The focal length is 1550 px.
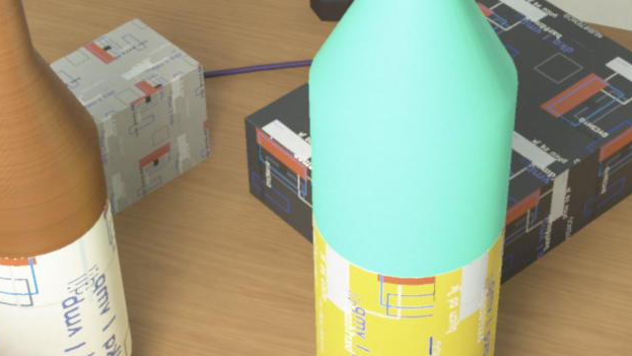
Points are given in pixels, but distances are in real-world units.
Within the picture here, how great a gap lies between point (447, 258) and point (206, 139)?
0.314 meters

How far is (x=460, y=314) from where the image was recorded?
2.312 ft

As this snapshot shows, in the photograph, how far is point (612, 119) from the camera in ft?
2.928

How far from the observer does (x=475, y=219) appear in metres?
0.667

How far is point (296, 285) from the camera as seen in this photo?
0.887 meters

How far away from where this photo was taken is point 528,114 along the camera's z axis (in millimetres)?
897

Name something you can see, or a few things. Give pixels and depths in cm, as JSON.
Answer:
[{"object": "bottle", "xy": [409, 204], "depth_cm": 64.8}]

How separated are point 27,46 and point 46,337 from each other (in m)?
0.154

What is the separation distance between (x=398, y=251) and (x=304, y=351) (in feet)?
0.651

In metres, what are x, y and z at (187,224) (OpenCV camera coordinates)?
(-0.077, 0.028, 0.925)

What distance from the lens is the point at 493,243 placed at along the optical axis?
0.693m

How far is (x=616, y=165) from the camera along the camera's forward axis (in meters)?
0.901

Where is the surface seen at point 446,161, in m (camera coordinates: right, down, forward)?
(0.053, -0.007, 0.634)

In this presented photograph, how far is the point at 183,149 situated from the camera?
37.21 inches
